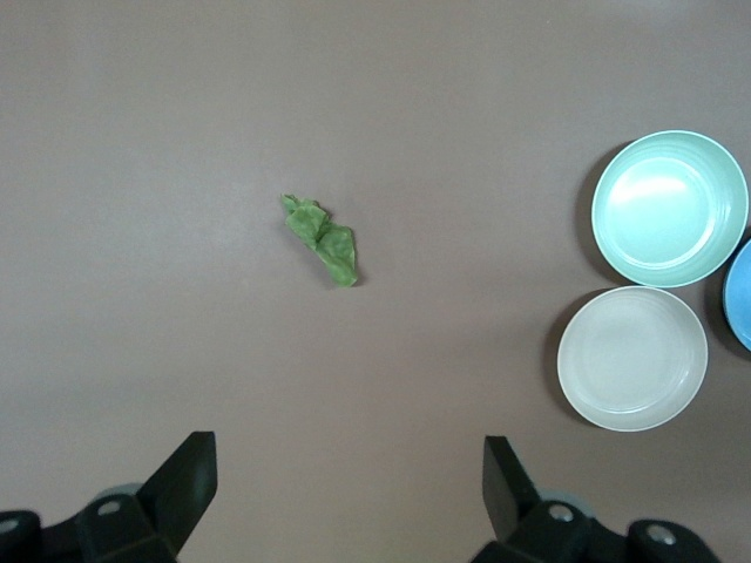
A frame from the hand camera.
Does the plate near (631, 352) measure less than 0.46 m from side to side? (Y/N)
Y.
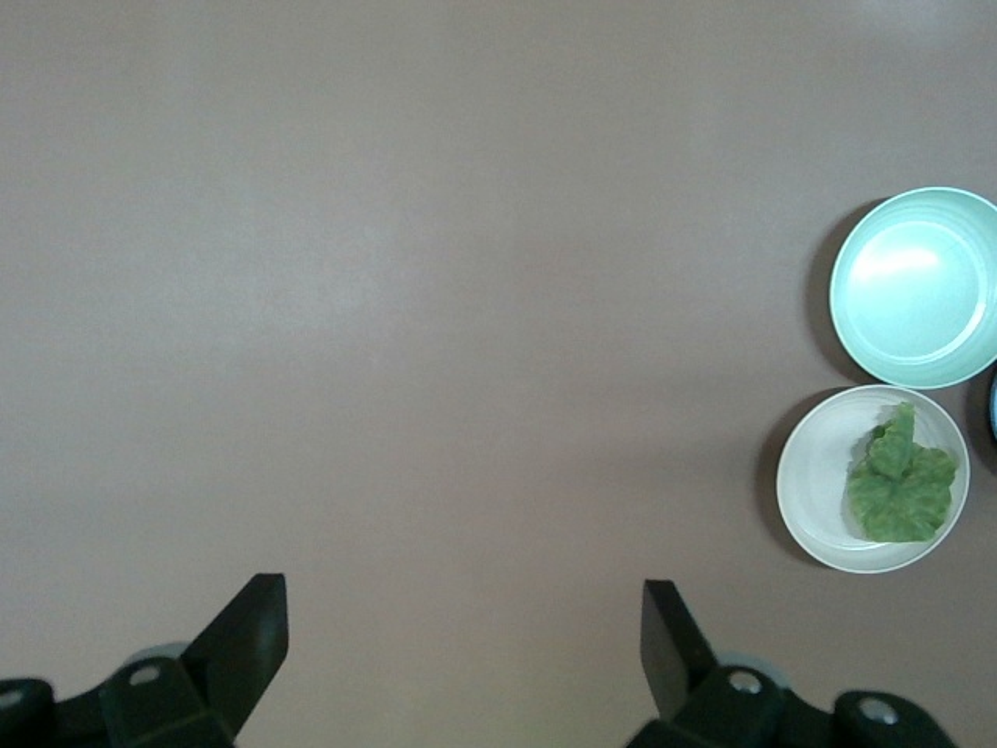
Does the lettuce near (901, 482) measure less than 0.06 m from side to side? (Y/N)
N.
